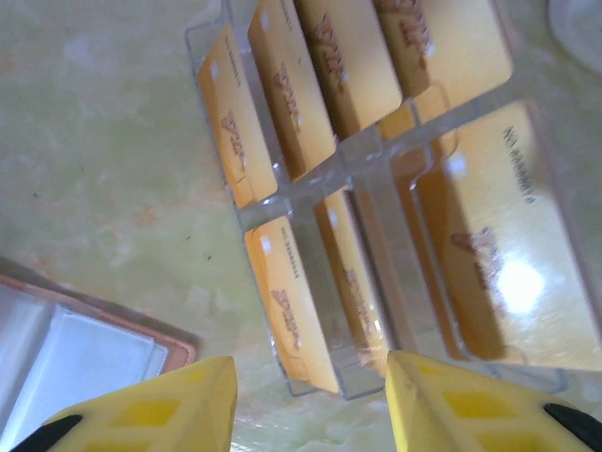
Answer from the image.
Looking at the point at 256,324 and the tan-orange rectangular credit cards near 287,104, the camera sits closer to the tan-orange rectangular credit cards near 287,104.
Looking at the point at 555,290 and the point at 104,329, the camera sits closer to the point at 555,290.
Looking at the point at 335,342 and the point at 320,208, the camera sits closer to the point at 320,208.
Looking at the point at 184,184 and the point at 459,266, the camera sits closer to the point at 459,266.
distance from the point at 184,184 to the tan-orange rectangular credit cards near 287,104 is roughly 83 millimetres
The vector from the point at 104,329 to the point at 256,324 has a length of 84 millimetres.
